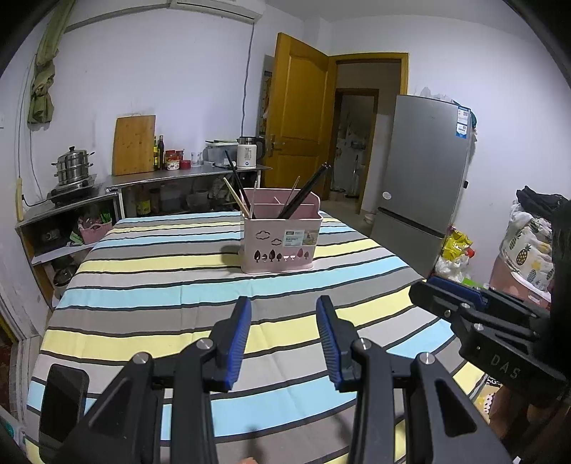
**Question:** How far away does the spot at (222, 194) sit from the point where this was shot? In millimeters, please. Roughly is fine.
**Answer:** 1776 mm

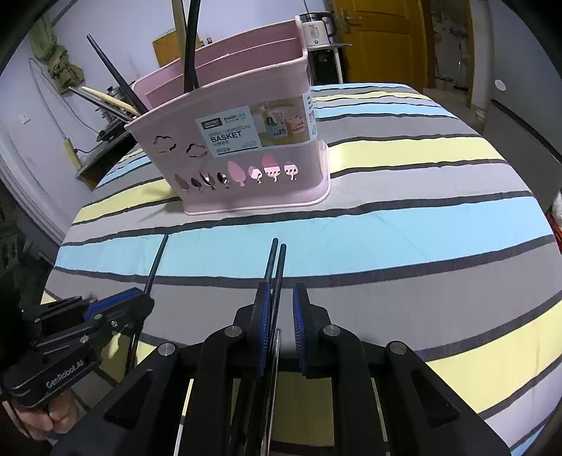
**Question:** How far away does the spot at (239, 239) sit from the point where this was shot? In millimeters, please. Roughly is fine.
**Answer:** 162 mm

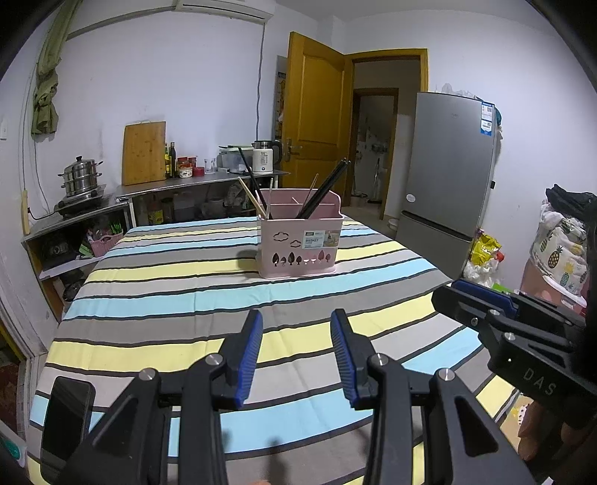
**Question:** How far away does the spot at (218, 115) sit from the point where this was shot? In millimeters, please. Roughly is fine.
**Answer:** 1490 mm

